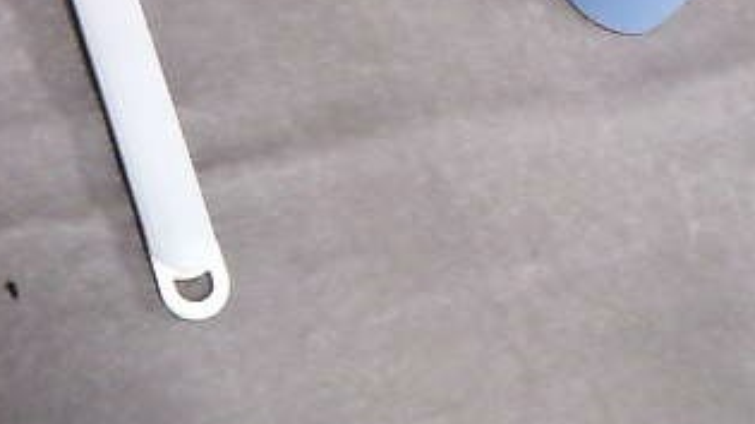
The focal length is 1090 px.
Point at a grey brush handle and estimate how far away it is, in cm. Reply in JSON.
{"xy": [142, 118], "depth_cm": 31.9}
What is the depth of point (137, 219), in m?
0.322
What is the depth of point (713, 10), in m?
0.483
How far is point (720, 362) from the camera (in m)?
0.395
